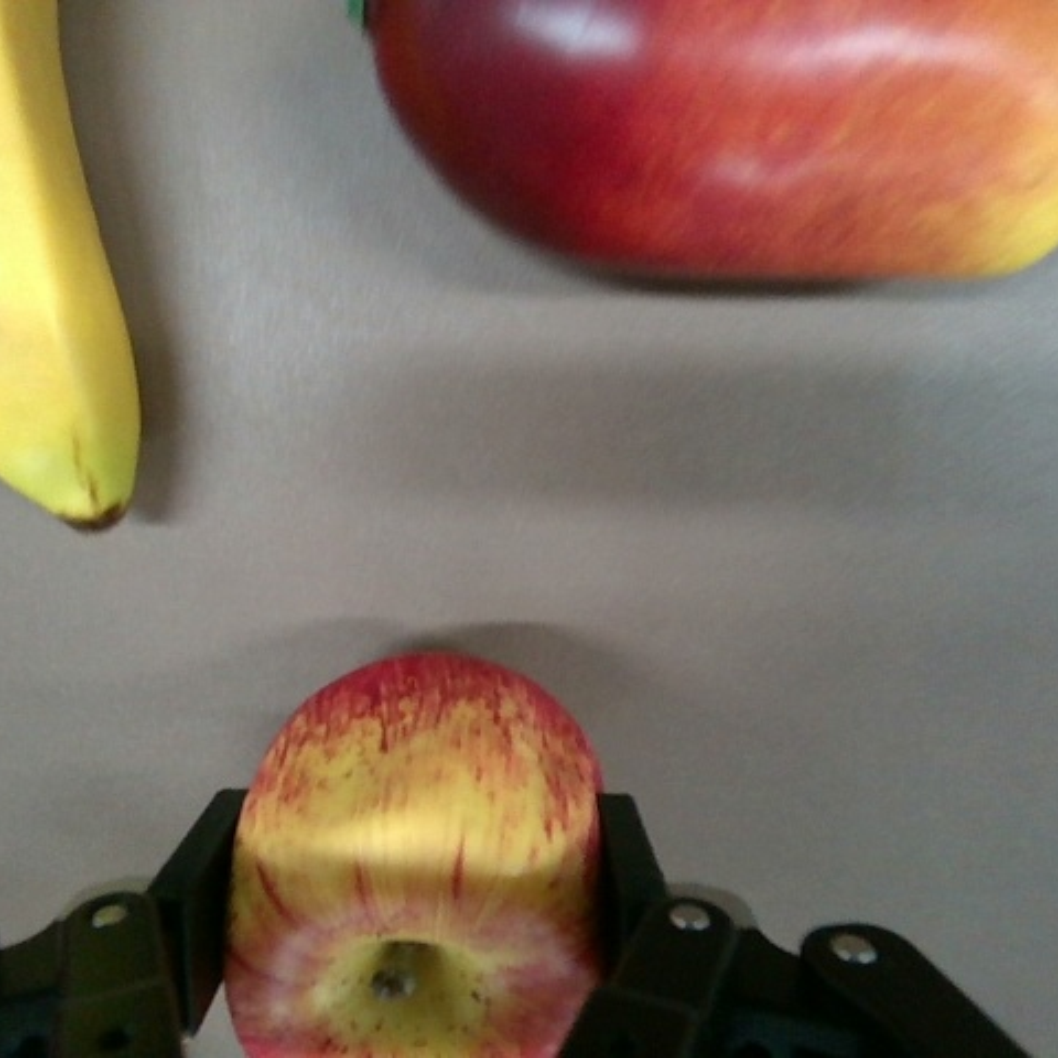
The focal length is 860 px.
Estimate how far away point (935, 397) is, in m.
0.178
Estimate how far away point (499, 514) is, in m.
0.186
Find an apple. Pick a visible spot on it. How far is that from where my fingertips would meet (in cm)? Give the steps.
Where the fingertips would meet: at (422, 861), depth ≈ 16.4 cm
Apple: at (413, 902), depth ≈ 12.3 cm
Forward = object depth - fingertip depth = 12.3 - 16.4 = -4.1 cm
Right of the fingertips ≈ 0.1 cm
Down from the fingertips ≈ -1.0 cm
Total distance = sqrt(forward^2 + right^2 + down^2) = sqrt((-4.1)^2 + 0.1^2 + (-1.0)^2) = 4.2 cm
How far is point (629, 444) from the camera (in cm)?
18.2
